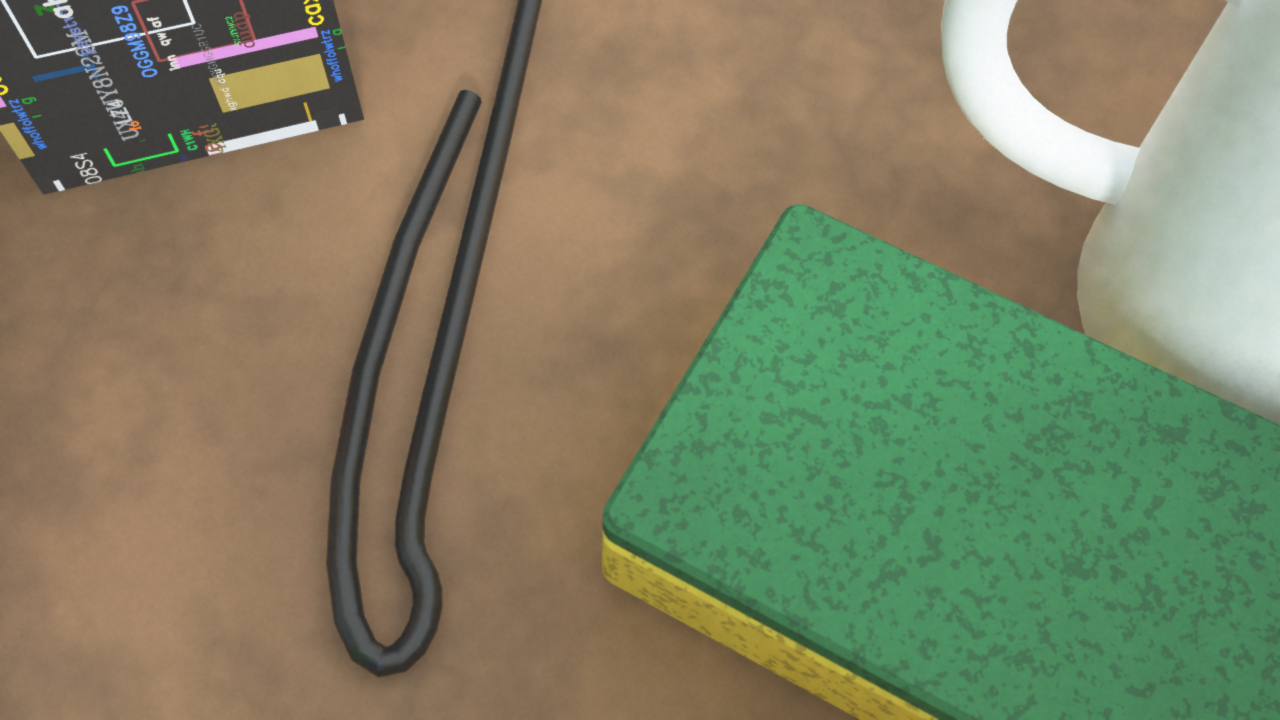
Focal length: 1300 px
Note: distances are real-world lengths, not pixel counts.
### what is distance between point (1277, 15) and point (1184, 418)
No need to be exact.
6 cm

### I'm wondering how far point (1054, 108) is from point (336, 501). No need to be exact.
15 cm

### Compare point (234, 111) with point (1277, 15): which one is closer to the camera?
point (1277, 15)

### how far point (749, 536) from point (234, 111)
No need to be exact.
12 cm

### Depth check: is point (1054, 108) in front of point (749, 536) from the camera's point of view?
no

